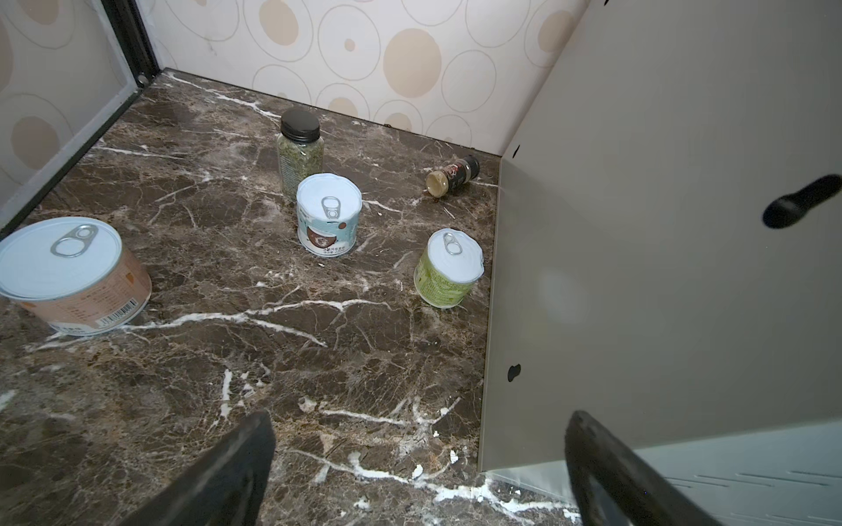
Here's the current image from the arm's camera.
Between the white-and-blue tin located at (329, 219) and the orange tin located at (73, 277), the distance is 8.1 in.
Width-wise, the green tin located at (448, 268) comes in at 2.7 in.
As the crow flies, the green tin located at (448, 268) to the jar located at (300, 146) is 8.6 in.
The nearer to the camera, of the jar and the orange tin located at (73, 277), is the orange tin.
